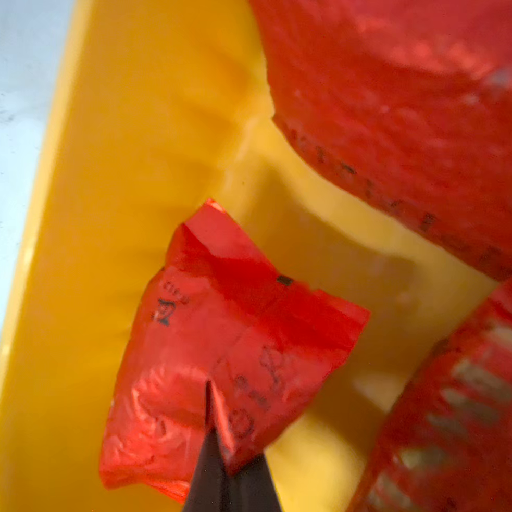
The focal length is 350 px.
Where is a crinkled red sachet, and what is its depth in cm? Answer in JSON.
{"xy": [238, 335], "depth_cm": 8.0}
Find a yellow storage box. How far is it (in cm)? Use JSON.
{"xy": [162, 135], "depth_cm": 10.0}
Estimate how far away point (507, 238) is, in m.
0.064
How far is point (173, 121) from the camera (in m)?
0.101
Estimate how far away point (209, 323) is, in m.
0.082
